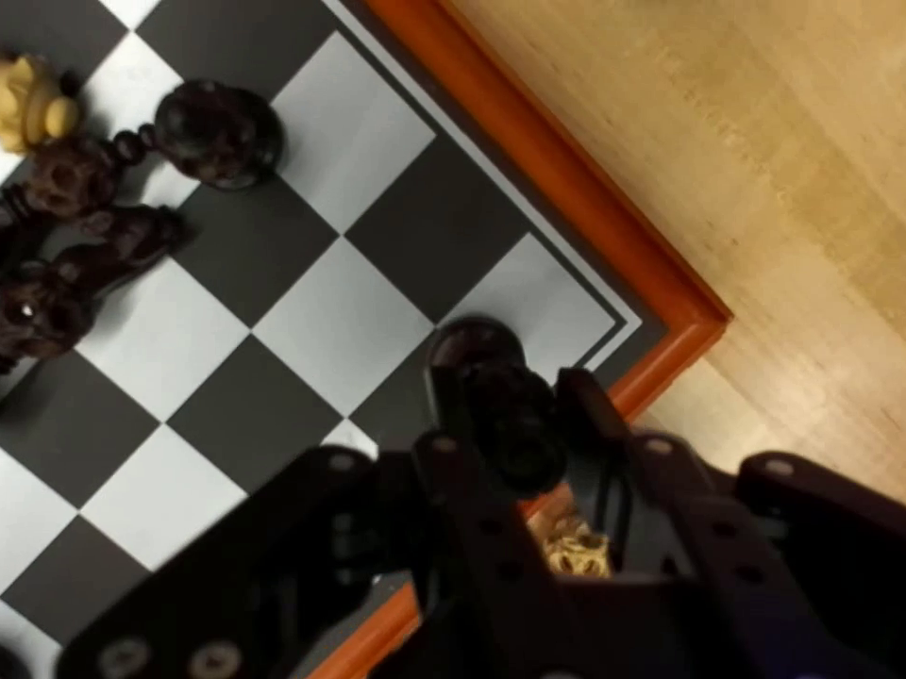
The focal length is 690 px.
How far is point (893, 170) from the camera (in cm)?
23.1
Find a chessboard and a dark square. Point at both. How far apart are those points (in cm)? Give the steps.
Chessboard: pixel (247, 359), depth ~ 21.3 cm
Dark square: pixel (256, 416), depth ~ 21.7 cm
Offset in the image plane ~ 1.8 cm
Depth offset = 21.7 - 21.3 = 0.4 cm
Total distance = sqrt(offset in the image plane**2 + depth offset**2) = sqrt(1.8**2 + 0.4**2) = 1.8 cm
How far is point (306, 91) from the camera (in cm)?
19.9
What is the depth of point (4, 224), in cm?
18.7
